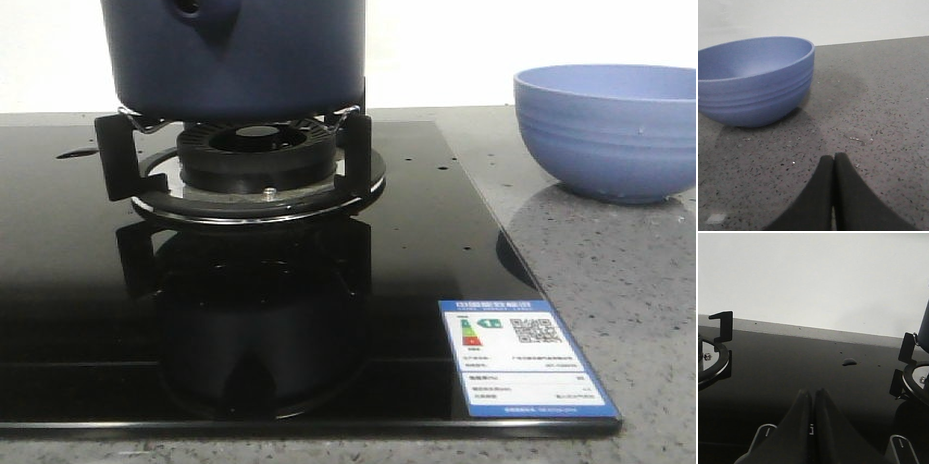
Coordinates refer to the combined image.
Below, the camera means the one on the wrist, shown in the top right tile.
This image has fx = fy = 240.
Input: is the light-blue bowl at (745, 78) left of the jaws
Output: Yes
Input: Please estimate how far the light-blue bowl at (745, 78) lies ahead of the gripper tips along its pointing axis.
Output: Looks like 4 in.
